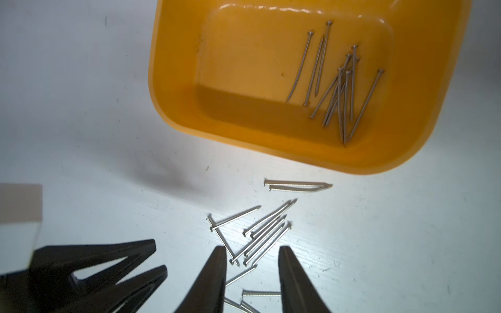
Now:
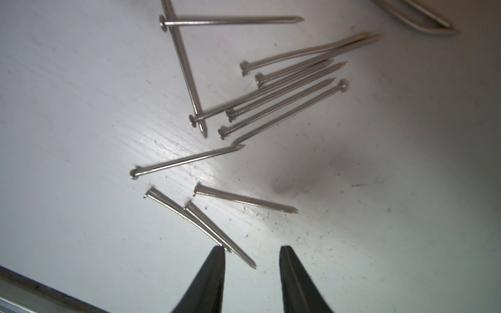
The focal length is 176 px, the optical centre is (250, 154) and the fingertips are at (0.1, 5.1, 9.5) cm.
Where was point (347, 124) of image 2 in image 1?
[302, 240]
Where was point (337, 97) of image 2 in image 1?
[290, 230]
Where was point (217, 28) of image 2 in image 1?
[231, 221]
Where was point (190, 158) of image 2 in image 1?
[235, 277]
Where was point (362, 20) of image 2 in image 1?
[285, 197]
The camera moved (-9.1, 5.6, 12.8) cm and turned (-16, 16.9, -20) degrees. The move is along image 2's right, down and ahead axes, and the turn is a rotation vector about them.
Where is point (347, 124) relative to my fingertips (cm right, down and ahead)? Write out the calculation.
Match in image 1: (302, 240)
Lens distortion: small
With the camera's turn undone = (302, 240) rotated by (16, -16.9, 20) degrees = (226, 187)
Parallax in x = 226 - 347 = -121 px
Pixels from centre = 226 - 250 = -24 px
Depth = (focal length · move right - pixels from centre · move ahead) / parallax = (176 · (-9.1) - (-24) · 12.8) / (-121) = (-1601.6 - (-307.2)) / (-121) = -1294.4 / (-121) = 10.7 cm
Right of the camera = (x - centre x) · depth / focal length = (347 - 250) · 10.7 / 176 = 5.9 cm
Down from the camera = (y - centre y) · depth / focal length = (124 - 154) · 10.7 / 176 = -1.8 cm
From the fingertips = (right, down, depth) - fingertips = (5.9, -1.8, 10.7) - (0.1, 5.1, 9.5) = (5.8, -6.9, 1.2) cm
Is that point where the fingertips would close? no
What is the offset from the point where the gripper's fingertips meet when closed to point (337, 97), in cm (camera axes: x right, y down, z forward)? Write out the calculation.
Match in image 1: (290, 230)
Lens distortion: small
With the camera's turn undone = (290, 230) rotated by (16, -16.9, 20) degrees = (219, 177)
Parallax in x = 219 - 337 = -118 px
Pixels from centre = 219 - 250 = -31 px
Depth = (focal length · move right - pixels from centre · move ahead) / parallax = (176 · (-9.1) - (-31) · 12.8) / (-118) = (-1601.6 - (-396.8)) / (-118) = -1204.8 / (-118) = 10.2 cm
Right of the camera ≈ 5.0 cm
Down from the camera ≈ -3.1 cm
From the fingertips = (right, down, depth) - fingertips = (5.0, -3.1, 10.2) - (0.1, 5.1, 9.5) = (4.9, -8.2, 0.7) cm
Is that point where the fingertips would close? no
